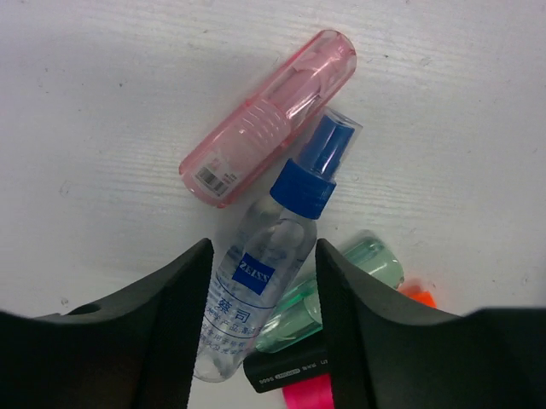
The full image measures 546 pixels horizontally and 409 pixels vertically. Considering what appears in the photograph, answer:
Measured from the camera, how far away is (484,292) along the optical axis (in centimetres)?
17.8

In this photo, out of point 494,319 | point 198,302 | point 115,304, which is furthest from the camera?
point 198,302

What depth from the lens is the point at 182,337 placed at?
0.337 ft

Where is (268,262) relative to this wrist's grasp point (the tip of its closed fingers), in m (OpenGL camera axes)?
(0.004, 0.003, 0.018)

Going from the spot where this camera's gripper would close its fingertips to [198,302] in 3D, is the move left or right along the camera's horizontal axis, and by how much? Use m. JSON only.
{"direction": "left", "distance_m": 0.021}

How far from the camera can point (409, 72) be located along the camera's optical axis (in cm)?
13.6

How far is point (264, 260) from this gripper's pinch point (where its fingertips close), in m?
0.019

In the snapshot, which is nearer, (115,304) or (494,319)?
(494,319)

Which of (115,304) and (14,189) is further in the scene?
(14,189)

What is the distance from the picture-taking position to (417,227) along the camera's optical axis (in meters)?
0.162

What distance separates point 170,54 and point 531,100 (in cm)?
15.3

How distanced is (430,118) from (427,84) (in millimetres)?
14

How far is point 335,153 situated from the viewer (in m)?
0.126

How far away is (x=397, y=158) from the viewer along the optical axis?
0.149 m

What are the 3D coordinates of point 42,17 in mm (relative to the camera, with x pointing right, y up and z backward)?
(-88, 71, -123)

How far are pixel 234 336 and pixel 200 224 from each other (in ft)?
0.171

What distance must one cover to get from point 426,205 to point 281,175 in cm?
7.6

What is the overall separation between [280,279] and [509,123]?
12.2 centimetres

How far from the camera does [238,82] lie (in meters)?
0.134

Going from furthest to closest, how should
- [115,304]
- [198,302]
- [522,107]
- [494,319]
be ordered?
[522,107], [198,302], [115,304], [494,319]

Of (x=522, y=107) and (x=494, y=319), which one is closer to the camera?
(x=494, y=319)

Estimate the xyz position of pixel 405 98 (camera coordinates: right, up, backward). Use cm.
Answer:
(5.4, 4.6, -14.0)

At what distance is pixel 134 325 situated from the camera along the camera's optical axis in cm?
7.0

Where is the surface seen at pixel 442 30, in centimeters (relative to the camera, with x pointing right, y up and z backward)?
(6.5, 7.1, -13.1)

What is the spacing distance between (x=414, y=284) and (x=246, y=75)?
13.2cm

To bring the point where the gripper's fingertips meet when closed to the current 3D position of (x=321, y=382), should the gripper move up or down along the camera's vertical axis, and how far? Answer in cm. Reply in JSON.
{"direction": "down", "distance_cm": 7.0}

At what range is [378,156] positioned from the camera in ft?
0.486
